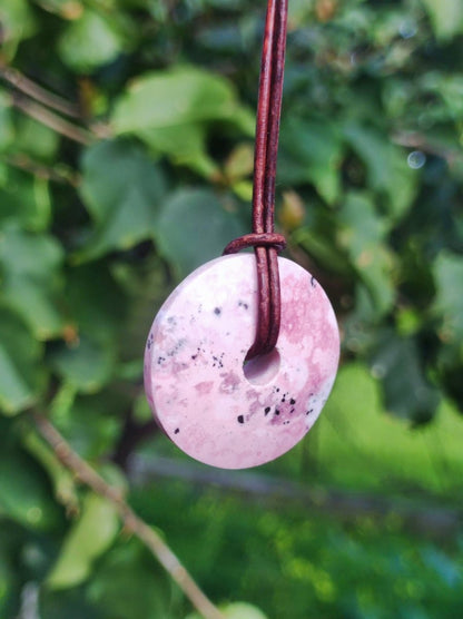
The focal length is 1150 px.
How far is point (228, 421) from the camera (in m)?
0.161
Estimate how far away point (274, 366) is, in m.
0.163
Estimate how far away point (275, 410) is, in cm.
16.3
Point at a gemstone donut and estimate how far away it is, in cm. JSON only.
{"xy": [218, 370], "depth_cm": 15.8}
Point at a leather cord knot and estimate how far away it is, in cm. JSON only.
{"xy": [256, 242], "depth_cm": 15.7}
